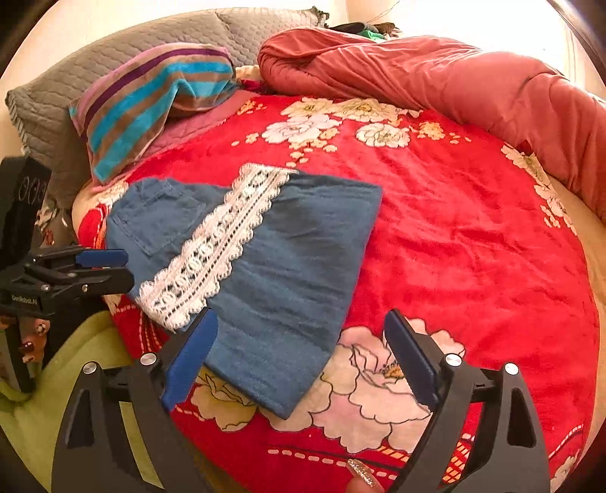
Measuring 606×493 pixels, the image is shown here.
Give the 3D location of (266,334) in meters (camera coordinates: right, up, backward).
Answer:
(-0.024, -0.058, -0.152)

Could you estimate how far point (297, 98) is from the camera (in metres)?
0.597

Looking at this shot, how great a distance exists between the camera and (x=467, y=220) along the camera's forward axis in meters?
0.218

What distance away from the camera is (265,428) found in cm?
11.6

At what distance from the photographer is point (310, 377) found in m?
0.127

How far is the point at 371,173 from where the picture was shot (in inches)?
11.90

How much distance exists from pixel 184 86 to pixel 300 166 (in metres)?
0.499

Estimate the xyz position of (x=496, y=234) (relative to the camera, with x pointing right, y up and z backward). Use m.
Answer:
(0.221, 0.017, -0.193)

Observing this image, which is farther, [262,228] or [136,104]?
[136,104]

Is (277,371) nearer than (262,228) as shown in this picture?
Yes

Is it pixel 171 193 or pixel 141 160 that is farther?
pixel 141 160

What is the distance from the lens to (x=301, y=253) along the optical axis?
191mm

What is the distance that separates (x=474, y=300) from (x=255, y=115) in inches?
25.41

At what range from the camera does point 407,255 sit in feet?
0.652

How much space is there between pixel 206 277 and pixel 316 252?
9.5cm

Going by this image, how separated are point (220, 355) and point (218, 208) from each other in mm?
157

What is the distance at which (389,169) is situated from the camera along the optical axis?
30.5 cm
